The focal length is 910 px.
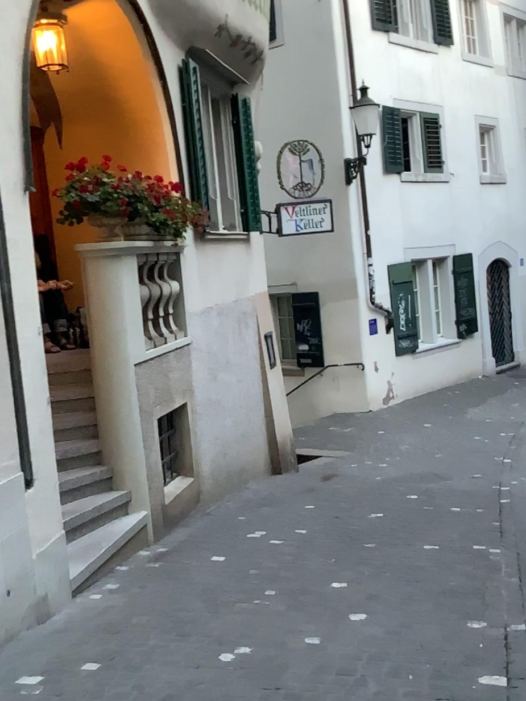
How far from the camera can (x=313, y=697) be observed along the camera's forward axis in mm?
3666

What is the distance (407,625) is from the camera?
4.61 m

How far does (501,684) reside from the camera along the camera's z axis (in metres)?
3.79

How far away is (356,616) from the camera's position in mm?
4752

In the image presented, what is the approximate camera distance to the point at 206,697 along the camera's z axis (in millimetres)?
3672
